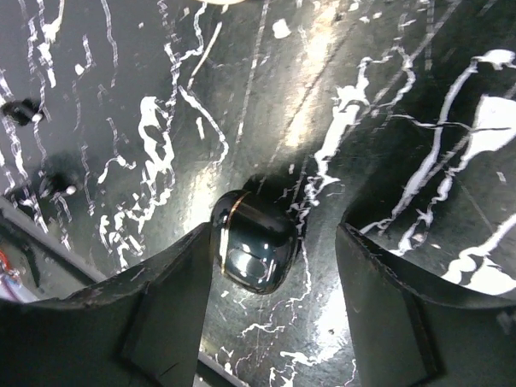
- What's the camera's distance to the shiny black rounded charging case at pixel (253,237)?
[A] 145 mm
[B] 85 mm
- A
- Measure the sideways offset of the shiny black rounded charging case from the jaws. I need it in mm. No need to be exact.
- 8 mm to the left
